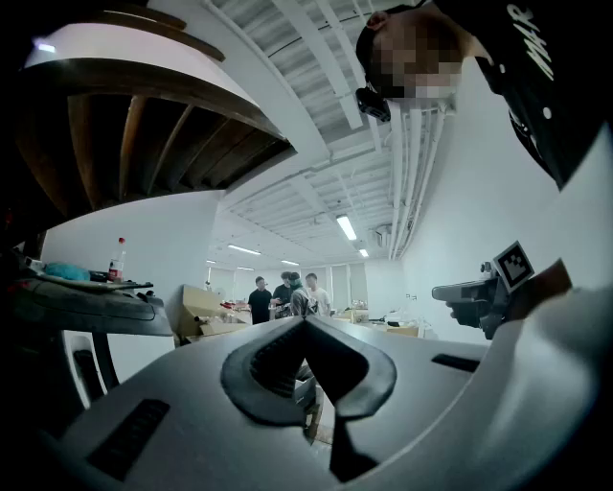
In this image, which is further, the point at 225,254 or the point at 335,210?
the point at 225,254

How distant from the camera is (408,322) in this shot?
2268 mm

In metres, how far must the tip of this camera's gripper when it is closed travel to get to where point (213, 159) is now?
1.551

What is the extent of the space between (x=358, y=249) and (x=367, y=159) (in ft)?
11.028

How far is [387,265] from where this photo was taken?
482.4 centimetres

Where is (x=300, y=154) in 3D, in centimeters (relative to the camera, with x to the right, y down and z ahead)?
(-3.5, -87.6, 126.0)

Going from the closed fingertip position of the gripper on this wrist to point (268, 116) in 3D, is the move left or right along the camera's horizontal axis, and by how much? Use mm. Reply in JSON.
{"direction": "left", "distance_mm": 276}

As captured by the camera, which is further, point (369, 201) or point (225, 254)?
point (225, 254)

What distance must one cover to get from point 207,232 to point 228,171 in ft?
2.776

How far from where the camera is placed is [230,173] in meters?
1.463

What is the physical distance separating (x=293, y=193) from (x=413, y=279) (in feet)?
11.989

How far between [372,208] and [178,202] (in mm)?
3092

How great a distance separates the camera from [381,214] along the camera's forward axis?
281.5 cm

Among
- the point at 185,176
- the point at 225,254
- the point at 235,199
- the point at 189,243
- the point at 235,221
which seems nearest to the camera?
the point at 185,176

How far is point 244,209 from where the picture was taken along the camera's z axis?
2685mm

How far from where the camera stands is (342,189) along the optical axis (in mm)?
2146

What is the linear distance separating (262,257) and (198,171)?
4254mm

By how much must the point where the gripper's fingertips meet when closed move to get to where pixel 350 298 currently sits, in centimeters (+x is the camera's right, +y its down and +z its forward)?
(166.5, 188.8, 479.3)

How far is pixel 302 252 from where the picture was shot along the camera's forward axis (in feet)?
17.397

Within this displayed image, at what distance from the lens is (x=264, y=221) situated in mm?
3198

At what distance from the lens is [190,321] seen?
0.949 m

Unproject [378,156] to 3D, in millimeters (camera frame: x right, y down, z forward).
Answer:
(922, -1090, 1492)

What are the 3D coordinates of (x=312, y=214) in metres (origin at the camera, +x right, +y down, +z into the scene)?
(0.182, -0.642, 2.933)

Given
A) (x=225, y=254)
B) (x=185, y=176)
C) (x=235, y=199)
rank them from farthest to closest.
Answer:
(x=225, y=254)
(x=235, y=199)
(x=185, y=176)

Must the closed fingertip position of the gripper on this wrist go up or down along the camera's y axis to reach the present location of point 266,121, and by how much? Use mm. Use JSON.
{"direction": "up", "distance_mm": 986}

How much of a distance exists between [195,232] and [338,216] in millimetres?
2074

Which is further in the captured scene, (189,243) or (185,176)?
(189,243)
